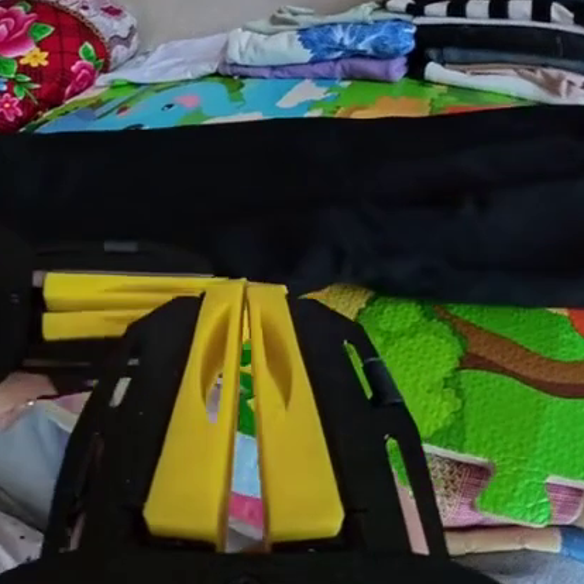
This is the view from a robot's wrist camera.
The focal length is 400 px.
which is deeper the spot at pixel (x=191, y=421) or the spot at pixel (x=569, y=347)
spot at pixel (x=569, y=347)

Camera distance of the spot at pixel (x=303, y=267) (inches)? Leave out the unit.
14.5

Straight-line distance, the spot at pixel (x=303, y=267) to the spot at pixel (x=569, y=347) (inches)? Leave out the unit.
10.1

